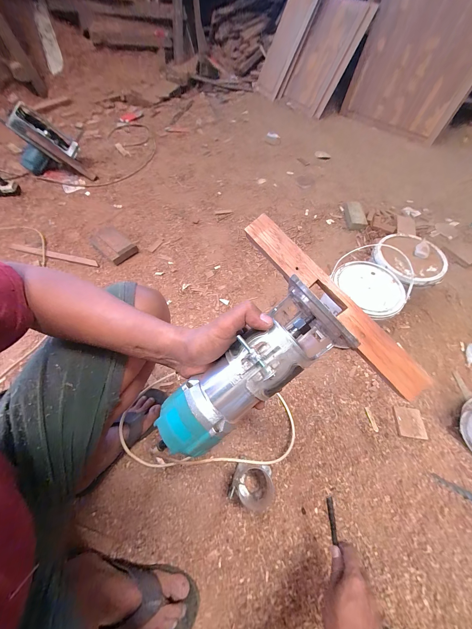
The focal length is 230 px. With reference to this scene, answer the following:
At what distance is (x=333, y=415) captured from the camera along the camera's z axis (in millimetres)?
628

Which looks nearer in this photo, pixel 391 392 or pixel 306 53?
pixel 391 392

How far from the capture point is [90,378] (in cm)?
33.0

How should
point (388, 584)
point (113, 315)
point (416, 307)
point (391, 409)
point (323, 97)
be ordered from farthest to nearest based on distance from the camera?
point (323, 97), point (416, 307), point (391, 409), point (388, 584), point (113, 315)

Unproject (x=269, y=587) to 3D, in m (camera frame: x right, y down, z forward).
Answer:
(0.066, 0.539, 0.459)

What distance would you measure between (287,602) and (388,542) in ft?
0.776

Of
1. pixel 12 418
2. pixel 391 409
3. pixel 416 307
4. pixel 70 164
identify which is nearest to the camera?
pixel 12 418

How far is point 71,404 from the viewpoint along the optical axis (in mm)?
332

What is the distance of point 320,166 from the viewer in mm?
1473

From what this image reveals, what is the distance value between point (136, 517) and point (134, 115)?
92.98 inches

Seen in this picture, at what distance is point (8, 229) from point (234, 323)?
52.48 inches

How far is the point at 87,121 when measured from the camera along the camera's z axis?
1.737 meters

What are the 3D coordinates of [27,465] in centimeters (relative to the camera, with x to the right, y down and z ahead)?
(-29.8, 21.6, 33.2)

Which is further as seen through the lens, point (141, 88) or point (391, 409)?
point (141, 88)

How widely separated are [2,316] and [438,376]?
994 millimetres

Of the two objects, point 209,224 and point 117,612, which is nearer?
point 117,612

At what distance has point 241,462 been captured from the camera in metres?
0.560

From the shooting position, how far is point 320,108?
6.288ft

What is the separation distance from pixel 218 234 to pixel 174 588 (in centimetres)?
105.9

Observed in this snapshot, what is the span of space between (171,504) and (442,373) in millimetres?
846

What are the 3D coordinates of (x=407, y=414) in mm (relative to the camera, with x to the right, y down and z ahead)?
(470, 275, 637)

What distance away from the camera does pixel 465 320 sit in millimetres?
844

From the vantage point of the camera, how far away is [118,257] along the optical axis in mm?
905
